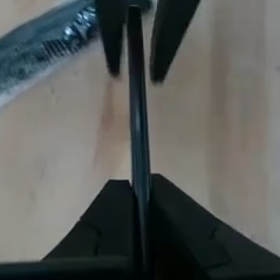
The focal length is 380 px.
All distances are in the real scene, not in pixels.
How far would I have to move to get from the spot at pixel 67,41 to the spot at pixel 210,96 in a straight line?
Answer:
about 3.0 inches
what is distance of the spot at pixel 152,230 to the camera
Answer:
about 3.5 inches
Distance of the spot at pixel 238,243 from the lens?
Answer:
about 2.7 inches
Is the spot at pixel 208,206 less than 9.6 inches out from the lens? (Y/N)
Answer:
Y
